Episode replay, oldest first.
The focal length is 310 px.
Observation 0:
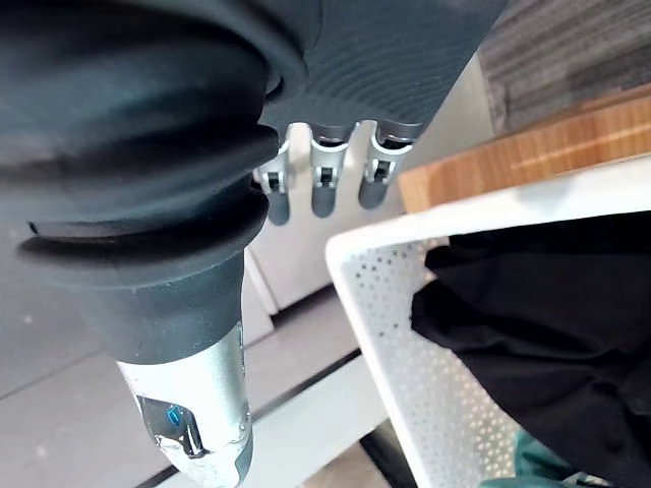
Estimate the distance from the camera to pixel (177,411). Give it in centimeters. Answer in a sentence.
From where the picture was taken, pixel (177,411) is about 7.0 cm away.
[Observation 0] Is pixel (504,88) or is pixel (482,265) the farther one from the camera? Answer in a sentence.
Comparing pixel (504,88) with pixel (482,265), the object at greater depth is pixel (504,88).
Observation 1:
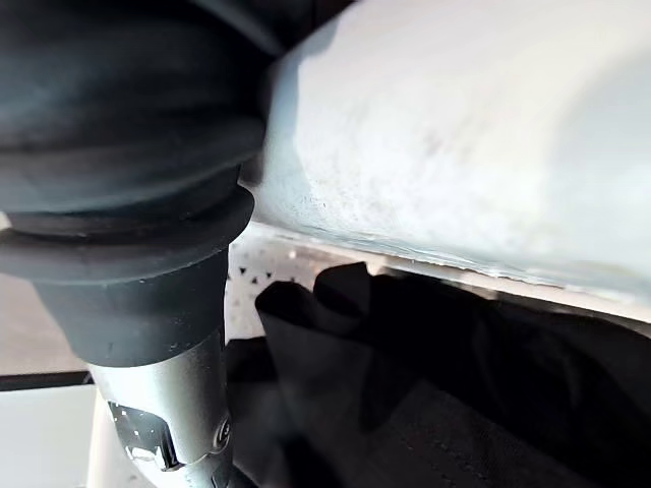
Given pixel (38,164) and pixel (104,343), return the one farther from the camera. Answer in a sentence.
Of pixel (38,164) and pixel (104,343), the one with the larger depth is pixel (104,343).
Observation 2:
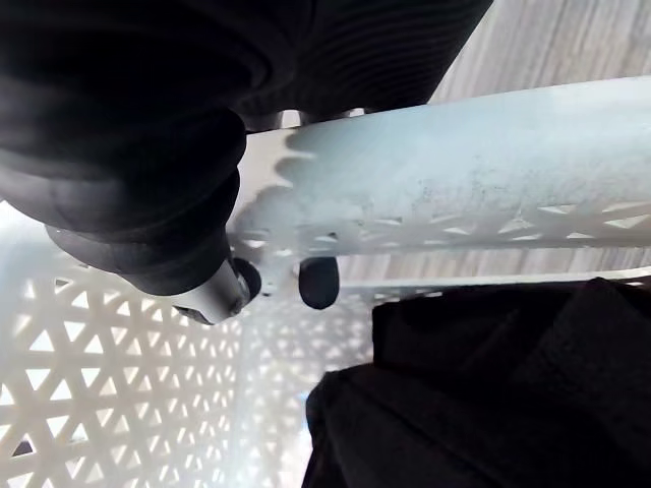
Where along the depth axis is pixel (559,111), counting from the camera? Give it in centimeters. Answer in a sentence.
Measured from the camera, pixel (559,111) is 6.1 cm away.
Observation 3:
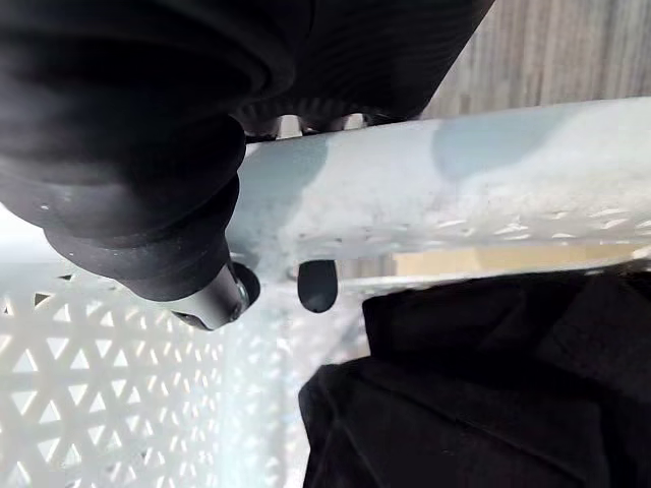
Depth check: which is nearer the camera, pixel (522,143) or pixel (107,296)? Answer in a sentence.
Pixel (522,143) and pixel (107,296) differ in depth, and the closer of them is pixel (522,143).
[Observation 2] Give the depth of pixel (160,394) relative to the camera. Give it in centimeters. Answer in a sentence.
From the look of it, pixel (160,394) is 16.7 cm from the camera.
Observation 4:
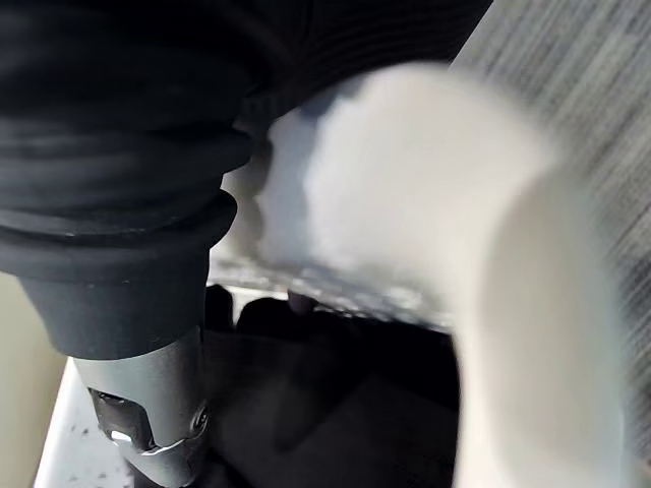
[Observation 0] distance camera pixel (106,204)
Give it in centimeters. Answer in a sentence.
Pixel (106,204) lies at roughly 4.2 cm from the camera.
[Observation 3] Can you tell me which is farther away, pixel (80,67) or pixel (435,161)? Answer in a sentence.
Of pixel (80,67) and pixel (435,161), the more distant from the viewpoint is pixel (435,161).
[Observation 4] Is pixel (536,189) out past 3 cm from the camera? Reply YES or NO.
YES.
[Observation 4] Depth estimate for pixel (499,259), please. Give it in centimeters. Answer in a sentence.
The z-distance from the camera to pixel (499,259) is 7.2 cm.
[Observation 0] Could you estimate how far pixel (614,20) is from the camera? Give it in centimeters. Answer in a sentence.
Looking through the camera, pixel (614,20) is about 40.5 cm away.
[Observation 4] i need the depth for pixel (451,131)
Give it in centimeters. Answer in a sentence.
The scene depth at pixel (451,131) is 6.5 cm.
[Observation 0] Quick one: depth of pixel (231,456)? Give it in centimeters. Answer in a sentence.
From the look of it, pixel (231,456) is 7.9 cm from the camera.
